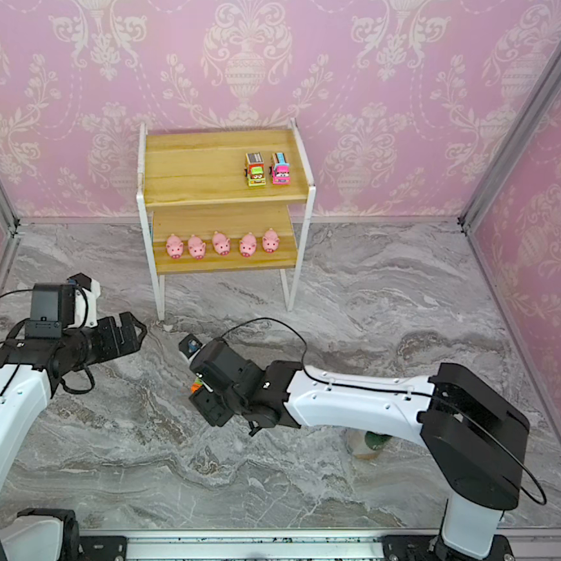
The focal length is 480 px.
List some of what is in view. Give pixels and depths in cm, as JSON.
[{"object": "green truck with grille", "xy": [255, 169], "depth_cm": 81.0}, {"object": "pink blue toy truck", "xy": [280, 171], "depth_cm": 81.0}, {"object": "wooden two-tier shelf white frame", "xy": [220, 198], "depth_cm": 81.2}]
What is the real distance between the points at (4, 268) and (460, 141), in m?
1.123
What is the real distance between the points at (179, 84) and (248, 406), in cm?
66.6
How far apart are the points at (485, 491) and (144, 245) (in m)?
0.610
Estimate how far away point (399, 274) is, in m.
1.128
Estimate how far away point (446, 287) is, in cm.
110.7
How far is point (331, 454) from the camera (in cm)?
86.4
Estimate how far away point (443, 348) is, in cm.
100.3
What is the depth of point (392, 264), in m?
1.148
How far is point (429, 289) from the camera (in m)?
1.103
